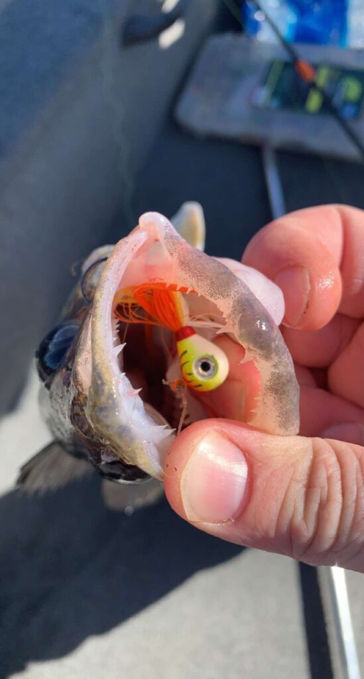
Distance, the fishing jig located at (178,321) to the surface at (232,446), in m? Digits only. 0.026
Depth reading at the fishing jig located at (178,321), in m? Digits only. 0.135
So how far away from us is the surface at (232,446) in this picture, in m? Digits only. 0.128
